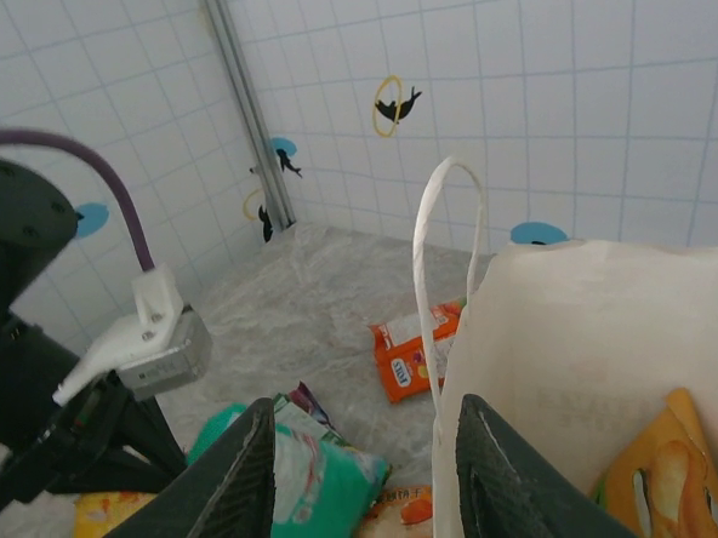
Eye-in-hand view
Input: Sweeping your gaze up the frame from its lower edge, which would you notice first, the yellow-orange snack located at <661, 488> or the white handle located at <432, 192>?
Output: the yellow-orange snack
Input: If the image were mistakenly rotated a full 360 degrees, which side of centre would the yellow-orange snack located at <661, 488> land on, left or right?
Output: right
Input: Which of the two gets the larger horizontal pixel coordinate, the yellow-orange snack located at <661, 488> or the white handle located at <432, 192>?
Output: the yellow-orange snack
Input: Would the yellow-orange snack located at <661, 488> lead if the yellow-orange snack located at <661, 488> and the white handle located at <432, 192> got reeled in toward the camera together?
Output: no
